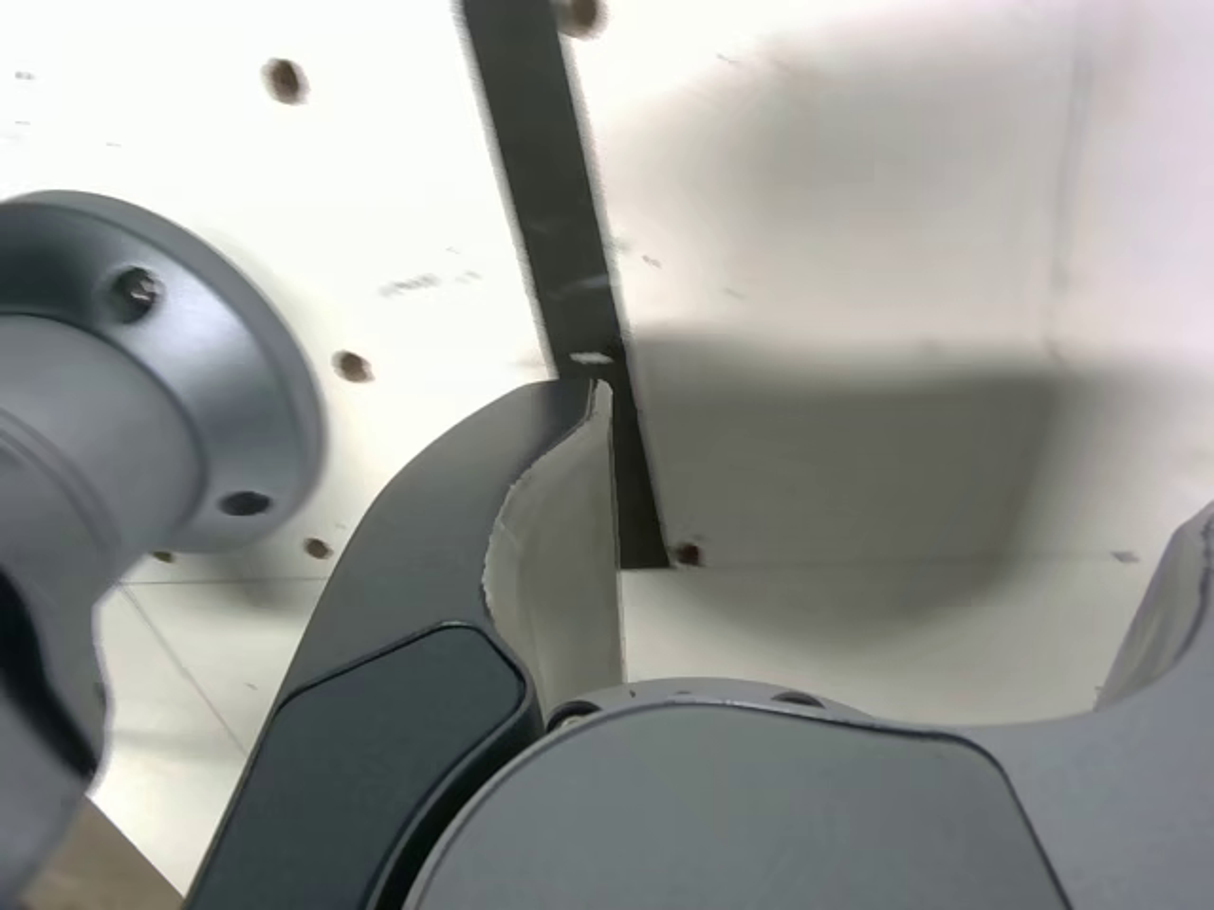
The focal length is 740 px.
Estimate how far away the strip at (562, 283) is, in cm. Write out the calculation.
True size ≈ 1.8 cm
Opposite edges: (534, 291), (608, 272)
Size in the image = sqrt((608 - 534)^2 + (291 - 272)^2) = 76 px
Distance from the camera = focal length * true size / size in the image = 740 * 1.8 / 76 = 17.5 cm
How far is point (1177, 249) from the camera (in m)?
0.144
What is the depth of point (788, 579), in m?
0.208
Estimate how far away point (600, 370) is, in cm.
18.0
